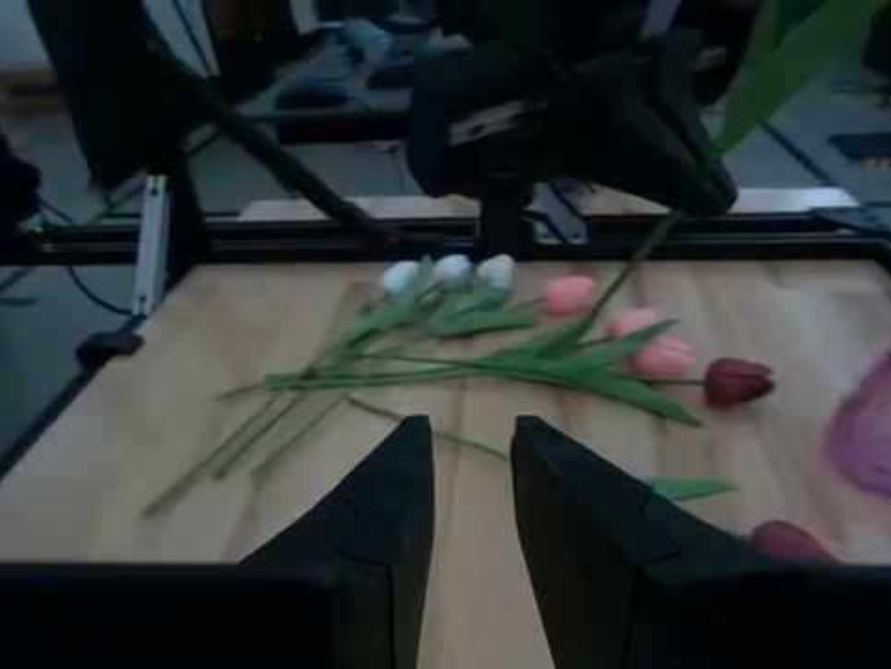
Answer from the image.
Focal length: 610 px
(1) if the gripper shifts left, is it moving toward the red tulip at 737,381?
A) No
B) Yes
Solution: A
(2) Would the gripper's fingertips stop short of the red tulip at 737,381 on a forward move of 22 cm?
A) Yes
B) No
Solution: A
